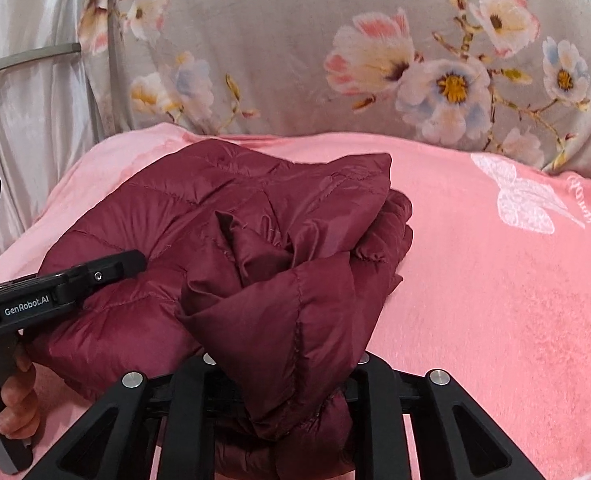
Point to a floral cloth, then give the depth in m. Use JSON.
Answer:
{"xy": [281, 37], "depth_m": 0.409}

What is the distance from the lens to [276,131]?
1.915 feet

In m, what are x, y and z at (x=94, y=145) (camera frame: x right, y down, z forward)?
(-0.575, -0.274, 0.574)

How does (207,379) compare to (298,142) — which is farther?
(298,142)

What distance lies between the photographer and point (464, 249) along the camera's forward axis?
0.817 ft

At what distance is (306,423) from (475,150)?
626 mm

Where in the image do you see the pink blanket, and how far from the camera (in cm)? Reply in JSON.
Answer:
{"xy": [496, 296], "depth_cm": 18.9}

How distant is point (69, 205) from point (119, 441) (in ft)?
2.038

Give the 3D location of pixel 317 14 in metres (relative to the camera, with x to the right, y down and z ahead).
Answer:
(0.045, -0.409, 0.359)

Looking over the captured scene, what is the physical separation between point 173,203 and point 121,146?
0.541 metres

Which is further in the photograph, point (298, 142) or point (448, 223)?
point (298, 142)

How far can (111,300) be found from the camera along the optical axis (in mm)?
116

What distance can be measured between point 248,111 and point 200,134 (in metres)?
0.162

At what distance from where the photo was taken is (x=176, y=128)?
619 mm

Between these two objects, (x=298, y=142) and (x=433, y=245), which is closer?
(x=433, y=245)

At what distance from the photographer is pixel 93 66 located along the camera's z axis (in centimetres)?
43.2

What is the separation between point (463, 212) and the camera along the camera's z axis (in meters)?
0.305

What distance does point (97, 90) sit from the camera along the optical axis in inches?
18.68

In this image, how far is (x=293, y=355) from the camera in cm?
6.9
